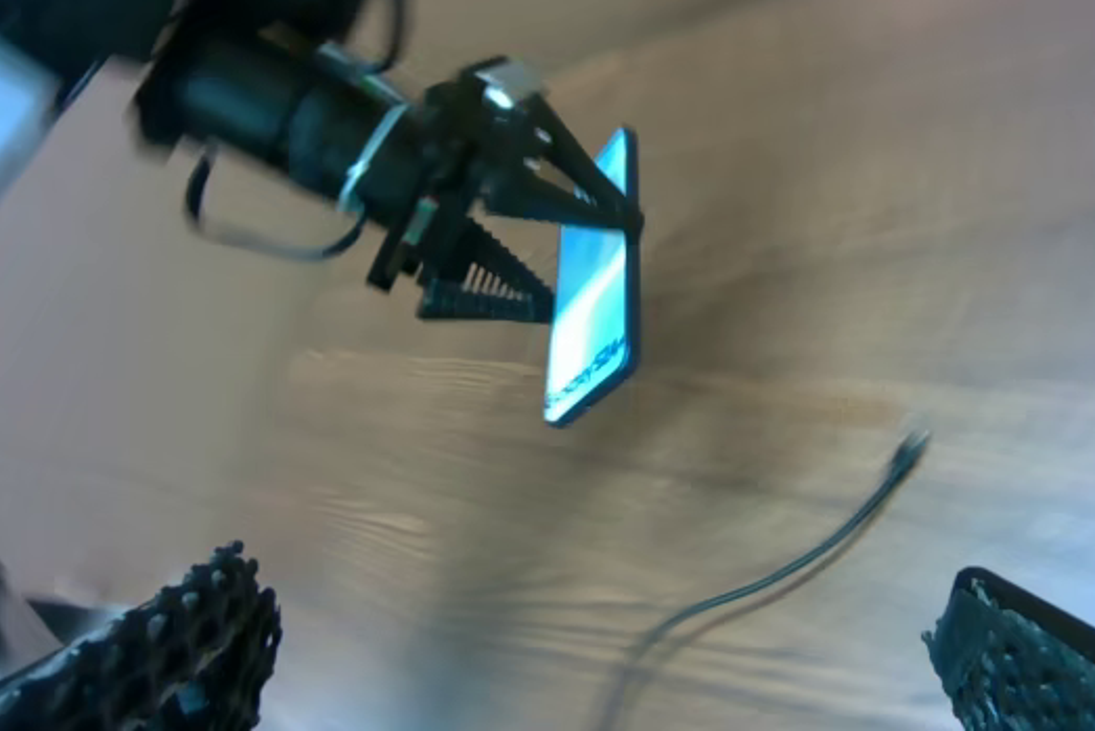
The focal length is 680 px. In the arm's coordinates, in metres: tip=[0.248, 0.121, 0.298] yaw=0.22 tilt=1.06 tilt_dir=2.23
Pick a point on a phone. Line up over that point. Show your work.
Phone: at (593, 331)
Going straight down, the gripper lands at: (1022, 675)
Offset right in the image ≈ -0.115 m
Offset up in the image ≈ 0.141 m
Image right, in the arm's axes = (cos(yaw), sin(yaw)) = (cos(0.22), sin(0.22)) = (0.976, 0.218)
Image up, in the arm's axes = (-sin(yaw), cos(yaw)) = (-0.218, 0.976)
Move = offset right × image right + offset up × image up = -0.115 × (0.976, 0.218) + 0.141 × (-0.218, 0.976) = (-0.143, 0.113) m
Goal = tip + move = (0.248, 0.121) + (-0.143, 0.113) = (0.105, 0.234) m
Distance to move = √((-0.143)² + 0.113²) = 0.182 m
Already lined up (within 0.02 m)? 0.182 ≥ 0.02, so no
